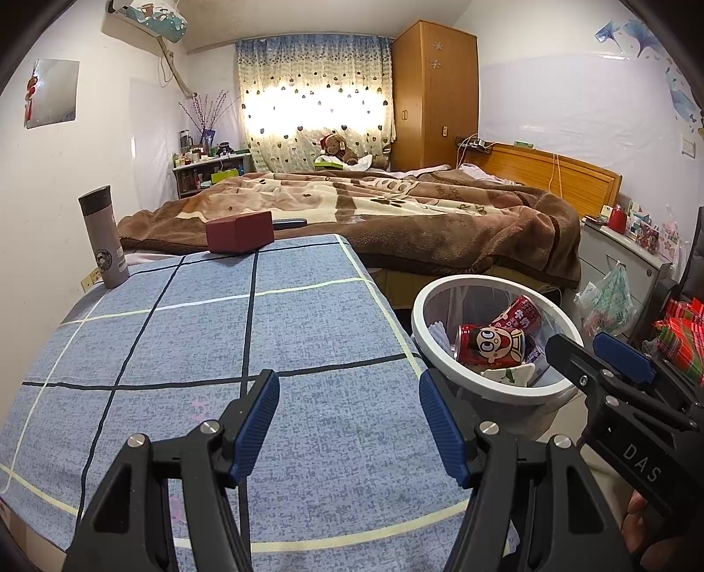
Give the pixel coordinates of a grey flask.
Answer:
[104, 237]

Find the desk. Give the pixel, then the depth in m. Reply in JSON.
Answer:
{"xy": [265, 317], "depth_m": 0.311}

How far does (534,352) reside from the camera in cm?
29.7

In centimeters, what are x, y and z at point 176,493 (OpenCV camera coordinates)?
(-12.3, 13.6, 12.9)

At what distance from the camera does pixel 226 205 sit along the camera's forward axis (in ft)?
3.029

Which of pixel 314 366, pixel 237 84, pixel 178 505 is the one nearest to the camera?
pixel 178 505

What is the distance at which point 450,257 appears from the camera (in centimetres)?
72.4

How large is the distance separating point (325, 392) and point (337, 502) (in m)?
0.097

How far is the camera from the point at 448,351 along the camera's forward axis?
30.8cm

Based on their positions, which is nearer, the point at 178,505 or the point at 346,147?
the point at 178,505

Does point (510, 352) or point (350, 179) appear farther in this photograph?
point (350, 179)

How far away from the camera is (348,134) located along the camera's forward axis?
7.658 ft

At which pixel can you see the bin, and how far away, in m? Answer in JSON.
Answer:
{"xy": [493, 389], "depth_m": 0.208}

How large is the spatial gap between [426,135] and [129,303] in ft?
7.147

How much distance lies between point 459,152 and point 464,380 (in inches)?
86.07

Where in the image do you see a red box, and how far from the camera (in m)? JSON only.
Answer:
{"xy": [239, 237], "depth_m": 0.435}

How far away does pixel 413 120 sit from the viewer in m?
1.837

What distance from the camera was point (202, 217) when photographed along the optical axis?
81.5 centimetres

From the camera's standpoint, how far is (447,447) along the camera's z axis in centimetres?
7.5

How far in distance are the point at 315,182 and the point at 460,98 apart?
1.546m

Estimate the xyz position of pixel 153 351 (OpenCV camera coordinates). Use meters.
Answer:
(-0.225, 0.055, 0.252)
